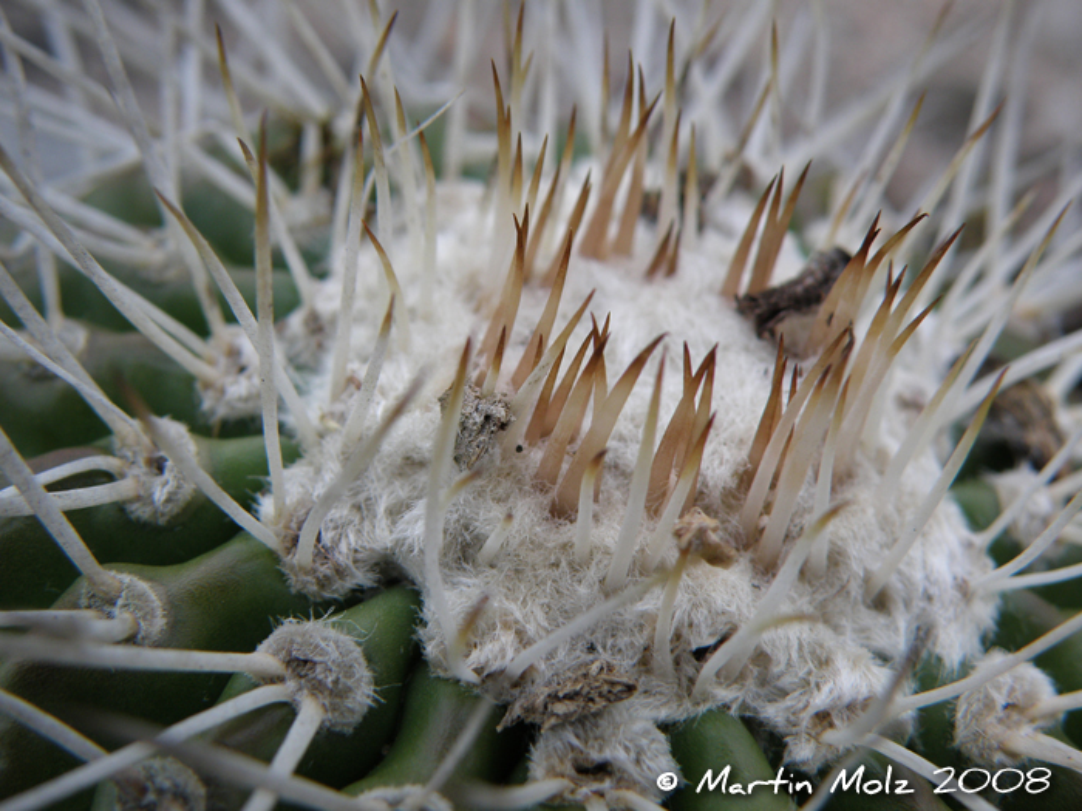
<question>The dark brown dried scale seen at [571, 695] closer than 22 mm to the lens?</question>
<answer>No</answer>
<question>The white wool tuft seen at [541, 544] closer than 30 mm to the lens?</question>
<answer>No</answer>
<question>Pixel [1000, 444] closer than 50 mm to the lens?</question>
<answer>No</answer>
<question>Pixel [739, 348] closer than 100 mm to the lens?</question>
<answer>Yes</answer>
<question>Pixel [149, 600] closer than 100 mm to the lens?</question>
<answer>Yes</answer>
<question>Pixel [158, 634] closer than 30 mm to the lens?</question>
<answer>No</answer>
